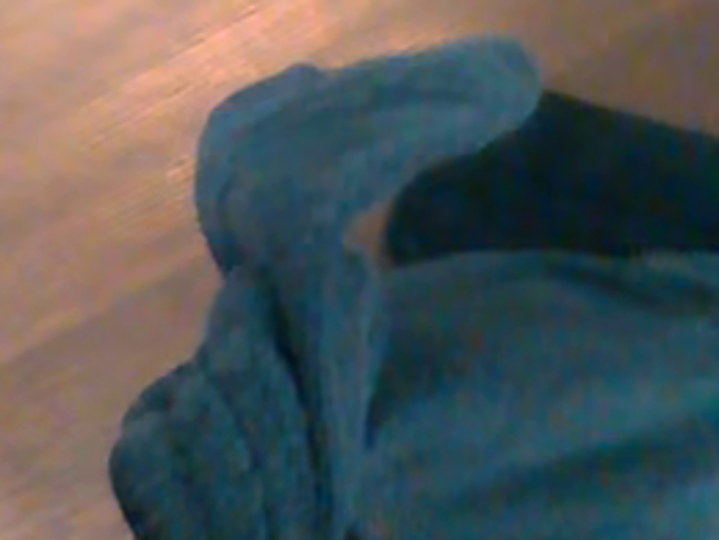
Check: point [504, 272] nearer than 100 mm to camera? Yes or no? No
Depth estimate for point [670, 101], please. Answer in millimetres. Approximately 263 mm
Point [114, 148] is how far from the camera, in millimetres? Approximately 270 mm
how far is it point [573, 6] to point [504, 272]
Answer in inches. Approximately 3.3 in
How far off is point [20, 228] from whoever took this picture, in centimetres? Approximately 27.0 cm
